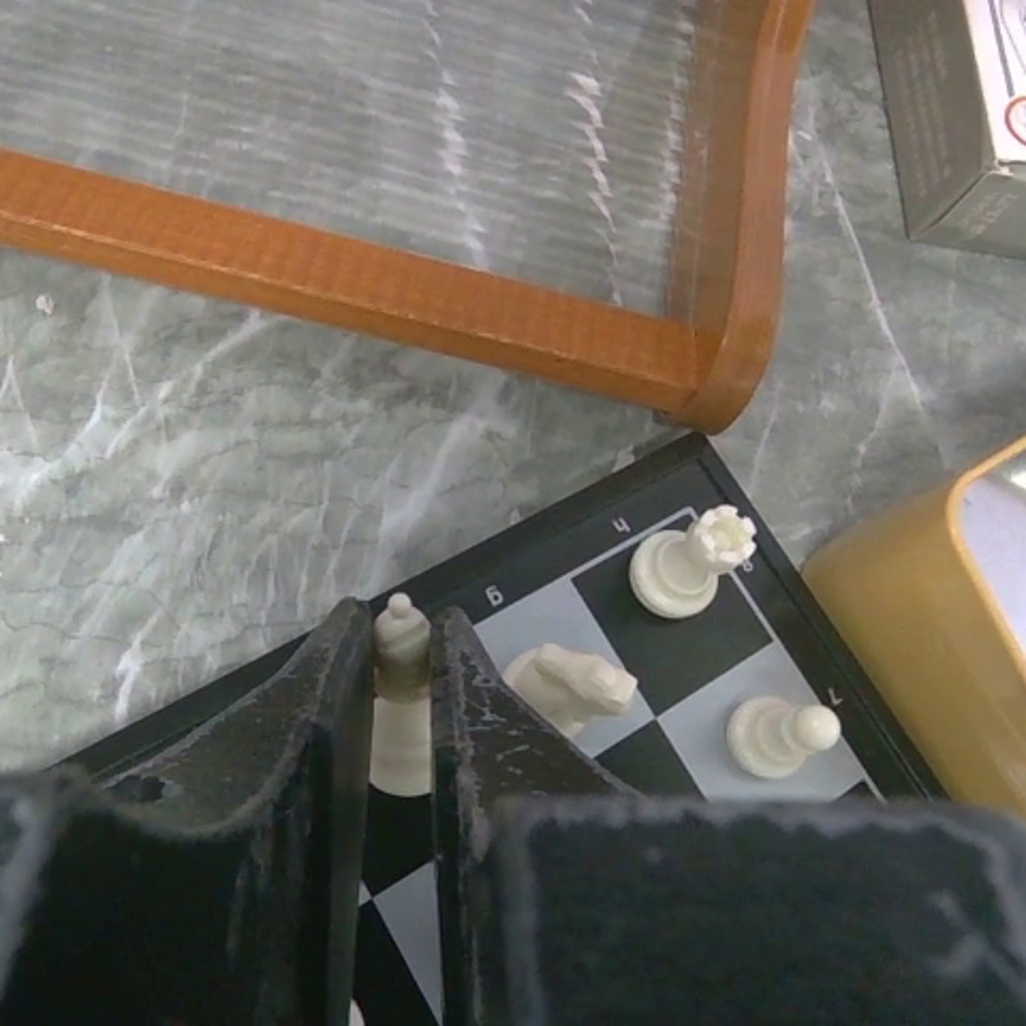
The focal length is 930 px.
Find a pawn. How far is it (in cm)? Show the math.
Location: (781, 732)
Opposite edges: (783, 700), (783, 776)
Apparent span = 776 - 700 = 76 px
Actual span ≈ 1.5 cm
Distance from the camera = focal length * actual span / apparent span = 930 * 1.5 / 76 = 18.4 cm
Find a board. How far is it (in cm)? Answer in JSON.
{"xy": [535, 586], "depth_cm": 18.4}
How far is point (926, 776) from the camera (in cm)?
18.4
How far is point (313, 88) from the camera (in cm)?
23.6
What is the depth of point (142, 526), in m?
0.191
